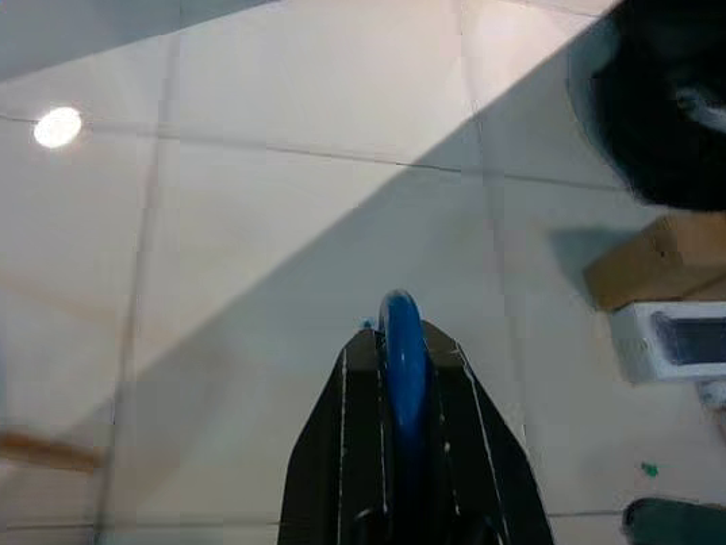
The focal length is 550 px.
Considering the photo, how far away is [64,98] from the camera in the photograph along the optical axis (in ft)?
2.77

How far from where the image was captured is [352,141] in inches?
36.96

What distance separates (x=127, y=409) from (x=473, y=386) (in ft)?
2.34

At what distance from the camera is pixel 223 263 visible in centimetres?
80.6

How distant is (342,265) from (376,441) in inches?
30.48

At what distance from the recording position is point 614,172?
1.06 m

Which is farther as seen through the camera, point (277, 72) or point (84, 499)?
point (277, 72)

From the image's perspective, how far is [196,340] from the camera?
75.8 centimetres

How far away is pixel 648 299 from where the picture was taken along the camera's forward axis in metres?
0.87

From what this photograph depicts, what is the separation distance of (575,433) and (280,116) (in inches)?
27.01

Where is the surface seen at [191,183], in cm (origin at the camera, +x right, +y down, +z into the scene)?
(-26.4, -13.7, 84.0)

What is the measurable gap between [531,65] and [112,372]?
96.8 centimetres

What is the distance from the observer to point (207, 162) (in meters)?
0.86

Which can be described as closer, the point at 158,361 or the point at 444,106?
the point at 158,361

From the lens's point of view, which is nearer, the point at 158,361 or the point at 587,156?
the point at 158,361

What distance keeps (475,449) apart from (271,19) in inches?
42.04

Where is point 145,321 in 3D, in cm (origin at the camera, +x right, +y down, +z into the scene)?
(-29.9, 6.7, 75.1)

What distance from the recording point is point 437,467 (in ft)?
0.23

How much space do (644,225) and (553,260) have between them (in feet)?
0.73

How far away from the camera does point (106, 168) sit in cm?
82.0

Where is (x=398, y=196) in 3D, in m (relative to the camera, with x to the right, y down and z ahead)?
(0.058, -0.126, 0.916)
